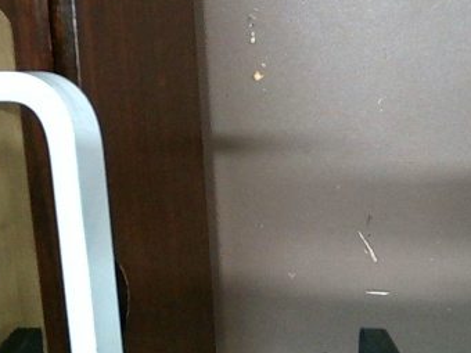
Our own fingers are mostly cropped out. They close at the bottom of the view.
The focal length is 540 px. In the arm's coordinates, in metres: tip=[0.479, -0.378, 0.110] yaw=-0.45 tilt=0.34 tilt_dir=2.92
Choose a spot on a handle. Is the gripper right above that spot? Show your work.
Handle: at (87, 258)
Spot straight below the gripper: (291, 223)
Offset right in the picture ≈ -0.014 m
Offset up in the picture ≈ 0.040 m, after correcting for the viewing angle (in raw pixels, the point is below the landing spot)
Picture right, in the arm's axes = (cos(yaw), sin(yaw)) = (cos(-0.45), sin(-0.45)) = (0.900, -0.435)
Picture up, in the arm's axes = (-sin(yaw), cos(yaw)) = (0.435, 0.900)
Move = offset right × picture right + offset up × picture up = -0.014 × (0.900, -0.435) + 0.040 × (0.435, 0.900) = (0.005, 0.042) m
Goal = tip + move = (0.479, -0.378) + (0.005, 0.042) = (0.484, -0.336) m
Length of the move = √(0.005² + 0.042²) = 0.042 m
Lined up (within 0.02 m)? 0.042 ≥ 0.02, so no
